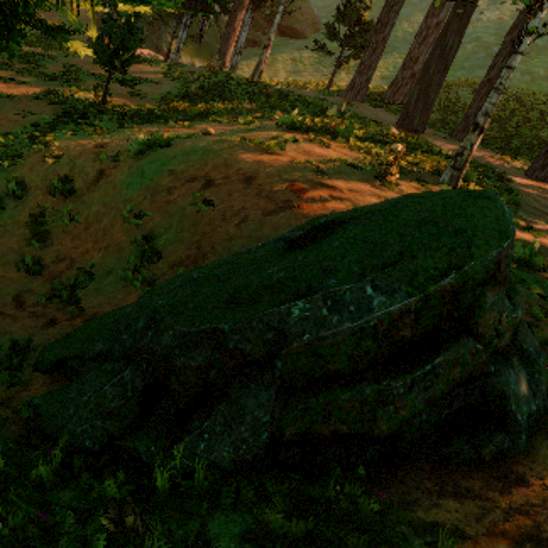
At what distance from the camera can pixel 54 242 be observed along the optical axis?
12.0 m

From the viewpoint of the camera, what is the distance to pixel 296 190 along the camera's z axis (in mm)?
10188

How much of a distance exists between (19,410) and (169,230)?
4.78 meters

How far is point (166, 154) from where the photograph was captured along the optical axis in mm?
12210

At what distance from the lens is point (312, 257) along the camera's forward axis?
512 cm

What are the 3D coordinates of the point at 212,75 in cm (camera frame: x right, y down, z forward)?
(-306, -932, 2626)

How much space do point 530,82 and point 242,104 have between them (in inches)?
951

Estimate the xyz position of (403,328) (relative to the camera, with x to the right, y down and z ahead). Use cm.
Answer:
(100, 45, 440)

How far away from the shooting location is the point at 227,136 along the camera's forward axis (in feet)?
40.6

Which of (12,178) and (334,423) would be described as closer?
(334,423)

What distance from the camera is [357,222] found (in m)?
5.79

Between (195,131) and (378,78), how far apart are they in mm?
27980

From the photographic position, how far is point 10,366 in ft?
26.1

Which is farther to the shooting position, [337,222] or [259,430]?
[337,222]

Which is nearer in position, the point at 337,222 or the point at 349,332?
the point at 349,332

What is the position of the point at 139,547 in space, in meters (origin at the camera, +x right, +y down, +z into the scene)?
(-1.06, 2.14, 3.99)

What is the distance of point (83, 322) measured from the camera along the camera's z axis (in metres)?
9.13

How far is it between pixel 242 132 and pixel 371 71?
49.7ft

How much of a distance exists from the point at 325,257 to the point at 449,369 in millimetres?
1407

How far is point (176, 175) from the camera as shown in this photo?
11.5m

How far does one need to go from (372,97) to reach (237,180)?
73.0 ft

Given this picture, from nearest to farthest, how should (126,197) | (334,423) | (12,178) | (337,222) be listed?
(334,423) → (337,222) → (126,197) → (12,178)

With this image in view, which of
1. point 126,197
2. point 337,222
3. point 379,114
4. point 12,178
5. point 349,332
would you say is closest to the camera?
point 349,332
